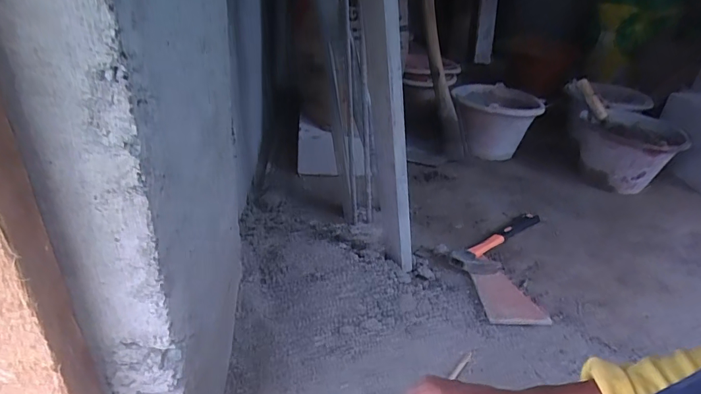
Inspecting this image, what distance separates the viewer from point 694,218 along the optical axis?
1.053 meters

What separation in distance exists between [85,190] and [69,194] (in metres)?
0.010

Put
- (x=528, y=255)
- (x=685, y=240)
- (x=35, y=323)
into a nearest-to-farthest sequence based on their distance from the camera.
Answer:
(x=35, y=323) → (x=528, y=255) → (x=685, y=240)

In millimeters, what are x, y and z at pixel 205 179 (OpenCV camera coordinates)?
(-134, -16, 414)

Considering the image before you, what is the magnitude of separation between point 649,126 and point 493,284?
0.780 metres

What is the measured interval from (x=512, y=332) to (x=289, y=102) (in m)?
0.732

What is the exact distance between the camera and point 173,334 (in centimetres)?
34.2

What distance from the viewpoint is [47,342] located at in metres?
0.286

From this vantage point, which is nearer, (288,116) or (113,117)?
(113,117)

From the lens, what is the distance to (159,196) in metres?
0.296

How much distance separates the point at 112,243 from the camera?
0.956ft

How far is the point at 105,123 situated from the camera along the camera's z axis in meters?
0.252

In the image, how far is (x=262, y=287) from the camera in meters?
0.675

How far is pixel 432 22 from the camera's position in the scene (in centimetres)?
104.3

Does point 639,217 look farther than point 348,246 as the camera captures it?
Yes

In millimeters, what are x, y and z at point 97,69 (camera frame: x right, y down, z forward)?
(-133, -67, 237)

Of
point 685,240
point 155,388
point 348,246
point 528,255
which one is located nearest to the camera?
point 155,388

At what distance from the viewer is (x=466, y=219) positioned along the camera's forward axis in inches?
38.77

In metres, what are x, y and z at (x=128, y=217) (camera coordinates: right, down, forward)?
(-0.140, 0.013, 0.283)

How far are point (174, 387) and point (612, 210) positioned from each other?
104.4 centimetres

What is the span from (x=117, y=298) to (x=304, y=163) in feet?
2.665

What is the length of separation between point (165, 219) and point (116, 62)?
112 millimetres

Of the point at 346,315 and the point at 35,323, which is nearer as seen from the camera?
the point at 35,323
